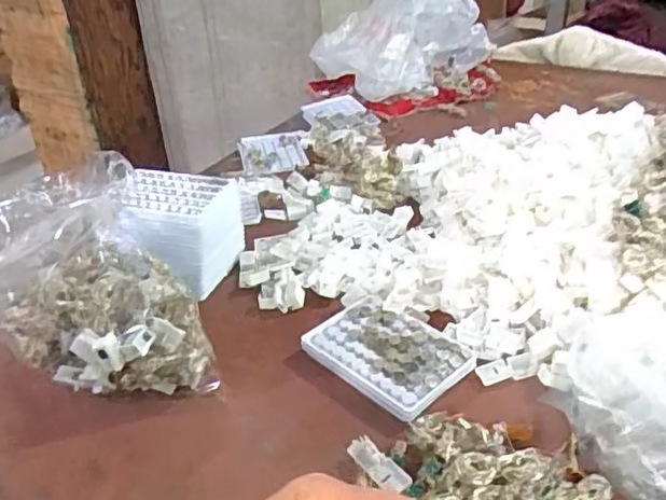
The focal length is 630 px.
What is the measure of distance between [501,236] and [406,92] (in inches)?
22.61

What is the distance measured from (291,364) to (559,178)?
370 millimetres

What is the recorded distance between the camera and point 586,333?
516mm

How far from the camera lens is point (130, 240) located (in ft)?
2.120

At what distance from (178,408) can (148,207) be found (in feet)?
0.706

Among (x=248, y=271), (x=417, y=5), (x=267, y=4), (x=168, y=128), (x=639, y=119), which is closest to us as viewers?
(x=248, y=271)

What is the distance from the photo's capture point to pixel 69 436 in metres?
0.508

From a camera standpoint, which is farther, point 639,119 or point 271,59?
point 271,59

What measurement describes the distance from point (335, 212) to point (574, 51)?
0.787m

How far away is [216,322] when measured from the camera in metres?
0.616

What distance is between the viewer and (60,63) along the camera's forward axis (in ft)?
4.273

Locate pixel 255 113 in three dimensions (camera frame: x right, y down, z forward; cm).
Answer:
(-16.2, -28.6, 132.2)

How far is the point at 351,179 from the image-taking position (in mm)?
817

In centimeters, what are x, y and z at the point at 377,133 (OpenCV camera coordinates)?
(7.2, -18.8, 101.3)

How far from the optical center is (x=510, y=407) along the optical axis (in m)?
0.521

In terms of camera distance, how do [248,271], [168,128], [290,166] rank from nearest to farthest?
[248,271]
[290,166]
[168,128]

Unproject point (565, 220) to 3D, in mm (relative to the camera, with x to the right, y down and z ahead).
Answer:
(239, -31, 649)

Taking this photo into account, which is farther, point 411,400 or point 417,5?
point 417,5

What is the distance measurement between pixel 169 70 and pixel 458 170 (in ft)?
3.105

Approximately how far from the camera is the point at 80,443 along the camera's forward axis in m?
0.499

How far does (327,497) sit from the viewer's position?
0.230 meters

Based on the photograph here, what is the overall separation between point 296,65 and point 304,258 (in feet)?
2.009
